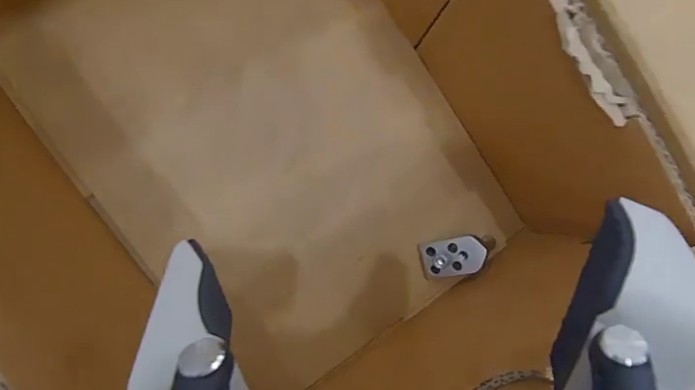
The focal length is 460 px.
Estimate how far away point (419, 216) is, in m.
0.311
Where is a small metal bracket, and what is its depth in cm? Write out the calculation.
Pixel: (461, 255)
Endpoints: (421, 263), (488, 251)
Span in the image = sqrt((488 - 421)^2 + (263 - 251)^2) = 68 px
True span: about 4.4 cm
Distance = focal length * true span / span in the image = 460 * 4.4 / 68 = 29.8 cm
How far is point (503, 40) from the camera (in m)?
0.213
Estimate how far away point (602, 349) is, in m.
0.079
